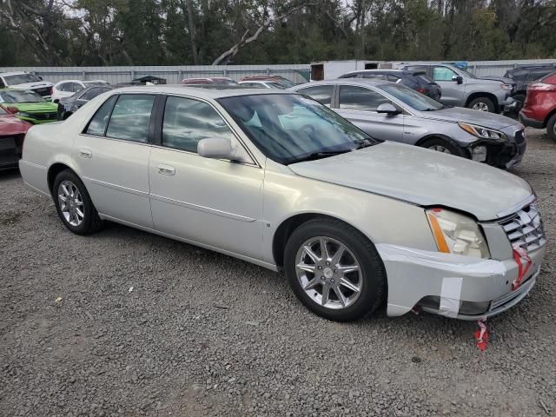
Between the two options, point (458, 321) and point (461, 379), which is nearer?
point (461, 379)

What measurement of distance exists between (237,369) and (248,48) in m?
48.0

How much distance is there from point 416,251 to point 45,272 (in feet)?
10.5

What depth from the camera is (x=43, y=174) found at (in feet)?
16.6

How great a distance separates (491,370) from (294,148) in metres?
1.99

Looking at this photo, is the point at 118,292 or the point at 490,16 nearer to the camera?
the point at 118,292

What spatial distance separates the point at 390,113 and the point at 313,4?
1783 inches

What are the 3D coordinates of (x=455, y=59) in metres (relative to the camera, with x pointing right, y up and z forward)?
(15.10, 12.67, 39.62)

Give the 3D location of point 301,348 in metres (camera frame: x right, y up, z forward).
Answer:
(0.15, -0.89, 2.97)

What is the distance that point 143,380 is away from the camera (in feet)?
8.90

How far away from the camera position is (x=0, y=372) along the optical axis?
281cm

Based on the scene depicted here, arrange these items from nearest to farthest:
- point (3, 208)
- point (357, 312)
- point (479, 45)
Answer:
point (357, 312)
point (3, 208)
point (479, 45)

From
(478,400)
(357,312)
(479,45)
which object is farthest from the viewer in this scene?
(479,45)

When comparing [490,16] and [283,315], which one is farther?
[490,16]

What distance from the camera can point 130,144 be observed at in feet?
13.8

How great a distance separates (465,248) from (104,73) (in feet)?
103

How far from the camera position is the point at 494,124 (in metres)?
6.58

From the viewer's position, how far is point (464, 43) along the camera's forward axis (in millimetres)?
39969

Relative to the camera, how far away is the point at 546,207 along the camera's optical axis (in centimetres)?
549

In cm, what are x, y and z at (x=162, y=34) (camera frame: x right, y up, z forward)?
(-1173, 1775, 4750)

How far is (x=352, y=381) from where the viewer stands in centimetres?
267

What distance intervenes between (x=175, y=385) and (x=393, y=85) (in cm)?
616

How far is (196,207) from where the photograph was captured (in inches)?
147
